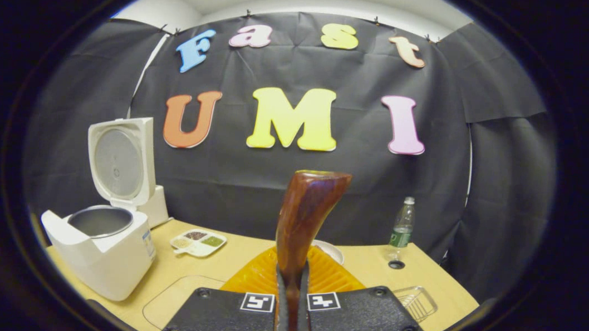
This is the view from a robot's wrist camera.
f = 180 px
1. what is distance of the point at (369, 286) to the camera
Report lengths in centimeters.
From the viewpoint of this photo, the point at (369, 286) is 31.4 centimeters away.
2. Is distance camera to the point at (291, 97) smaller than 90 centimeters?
Yes
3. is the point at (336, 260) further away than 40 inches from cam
No
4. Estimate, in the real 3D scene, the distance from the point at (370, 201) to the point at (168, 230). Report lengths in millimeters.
The distance from the point at (370, 201) to the point at (168, 230) is 801 millimeters.
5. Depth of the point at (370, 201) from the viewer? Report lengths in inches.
The point at (370, 201) lies at roughly 26.0 inches from the camera.
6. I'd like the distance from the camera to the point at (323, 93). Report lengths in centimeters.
Seen from the camera, the point at (323, 93) lies at a depth of 71.2 centimeters.
